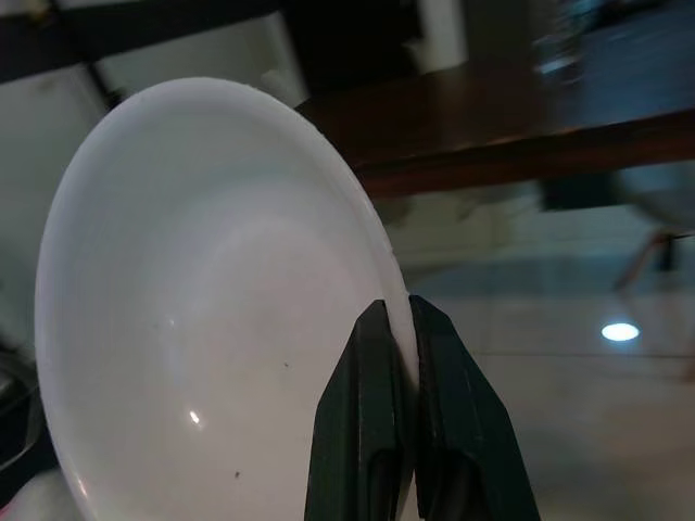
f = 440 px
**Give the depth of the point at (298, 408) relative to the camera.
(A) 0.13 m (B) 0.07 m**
A

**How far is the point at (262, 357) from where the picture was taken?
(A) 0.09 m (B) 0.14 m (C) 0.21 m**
B

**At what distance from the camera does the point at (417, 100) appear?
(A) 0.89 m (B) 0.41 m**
A

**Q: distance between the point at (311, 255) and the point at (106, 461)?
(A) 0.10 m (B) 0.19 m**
A

